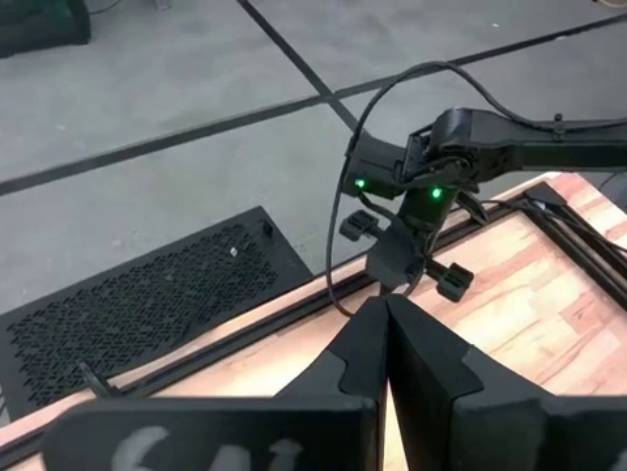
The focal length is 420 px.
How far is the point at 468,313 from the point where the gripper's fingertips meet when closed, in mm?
564

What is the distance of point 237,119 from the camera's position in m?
2.11

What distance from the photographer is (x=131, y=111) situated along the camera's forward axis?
2083 millimetres

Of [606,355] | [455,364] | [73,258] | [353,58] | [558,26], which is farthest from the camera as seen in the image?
[558,26]

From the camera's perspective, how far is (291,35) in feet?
8.66

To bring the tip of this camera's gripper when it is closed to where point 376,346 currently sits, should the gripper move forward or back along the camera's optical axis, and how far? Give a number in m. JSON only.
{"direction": "back", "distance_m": 0.033}

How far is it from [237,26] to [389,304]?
288.5cm

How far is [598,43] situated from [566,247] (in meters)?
3.24

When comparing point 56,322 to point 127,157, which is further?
point 127,157

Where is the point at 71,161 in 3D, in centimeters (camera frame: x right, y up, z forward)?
(-102.1, 31.2, 185.9)

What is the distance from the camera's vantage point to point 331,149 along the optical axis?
204.2 centimetres

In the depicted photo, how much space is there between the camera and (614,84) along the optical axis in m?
2.69

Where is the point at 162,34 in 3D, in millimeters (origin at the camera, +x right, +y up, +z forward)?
(-865, 1157, 2502)

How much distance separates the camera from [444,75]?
2553 mm

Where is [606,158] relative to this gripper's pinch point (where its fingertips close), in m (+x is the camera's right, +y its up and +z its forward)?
(0.260, 0.093, 0.271)

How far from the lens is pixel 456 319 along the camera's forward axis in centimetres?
61.3

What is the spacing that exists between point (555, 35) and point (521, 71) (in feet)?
2.31

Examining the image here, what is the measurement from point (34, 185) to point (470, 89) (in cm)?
228.5

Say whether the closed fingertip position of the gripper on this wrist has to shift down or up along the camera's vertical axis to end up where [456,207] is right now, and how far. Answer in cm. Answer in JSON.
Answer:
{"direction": "up", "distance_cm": 7.0}

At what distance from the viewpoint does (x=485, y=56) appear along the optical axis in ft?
8.97

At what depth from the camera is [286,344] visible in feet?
1.86

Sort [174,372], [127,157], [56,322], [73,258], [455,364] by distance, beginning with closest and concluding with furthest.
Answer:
[455,364] → [174,372] → [56,322] → [73,258] → [127,157]

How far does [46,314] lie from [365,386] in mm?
952

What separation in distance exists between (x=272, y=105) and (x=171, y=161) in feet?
2.02

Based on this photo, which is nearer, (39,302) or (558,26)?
(39,302)

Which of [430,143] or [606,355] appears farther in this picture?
[606,355]

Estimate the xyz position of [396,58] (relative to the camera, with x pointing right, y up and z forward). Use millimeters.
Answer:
(522, 1108, 2620)
